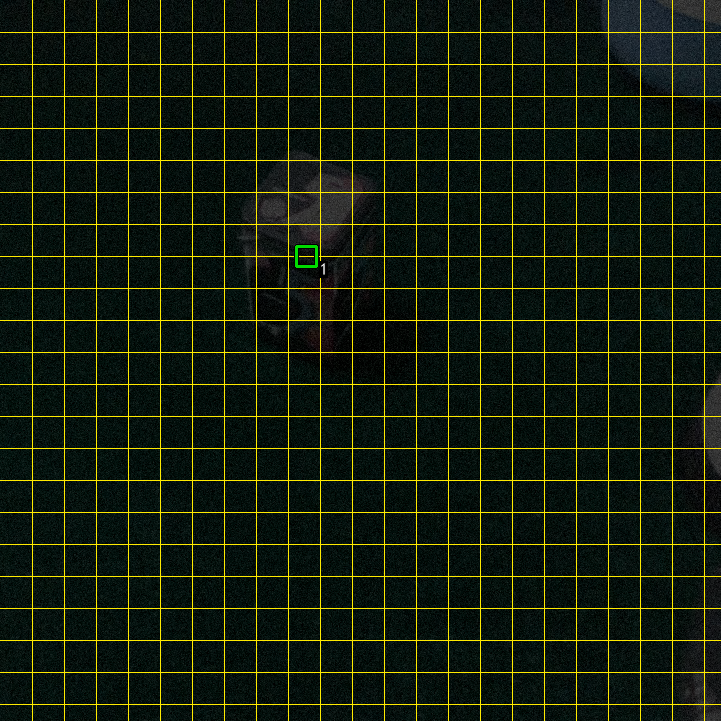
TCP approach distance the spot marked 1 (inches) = 9.3
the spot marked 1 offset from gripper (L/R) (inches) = right 0.8
